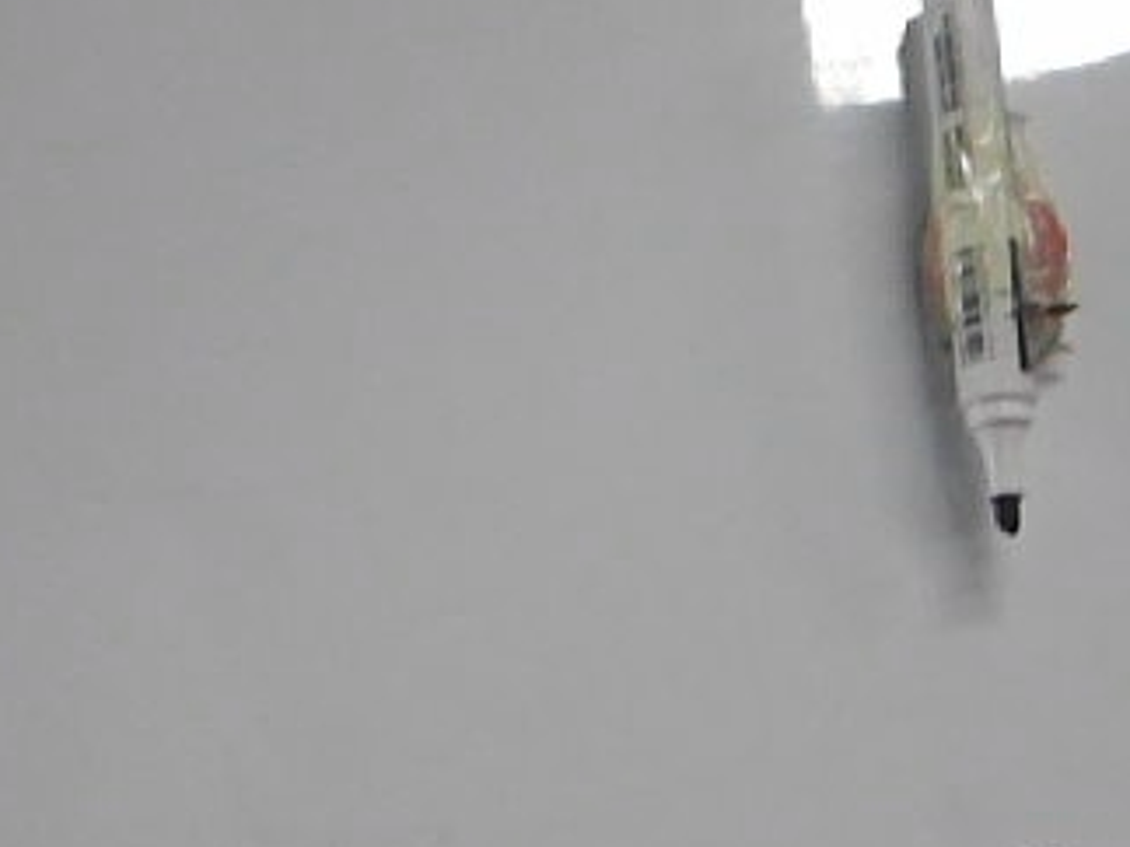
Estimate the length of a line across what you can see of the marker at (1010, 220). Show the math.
Real span ≈ 2.8 cm
Edges: (926, 229), (1058, 216)
Span in pixels = sqrt((1058 - 926)^2 + (229 - 216)^2) = 133 px
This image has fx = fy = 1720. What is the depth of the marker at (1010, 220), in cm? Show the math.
Depth = focal length * real span / span in pixels = 1720 * 2.8 / 133 = 36.2 cm
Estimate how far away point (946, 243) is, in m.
0.339
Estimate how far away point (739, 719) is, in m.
0.338
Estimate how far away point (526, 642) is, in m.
0.343
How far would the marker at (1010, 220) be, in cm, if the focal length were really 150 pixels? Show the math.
Depth = focal length * real span / span in pixels = 150 * 2.8 / 133 = 3.2 cm
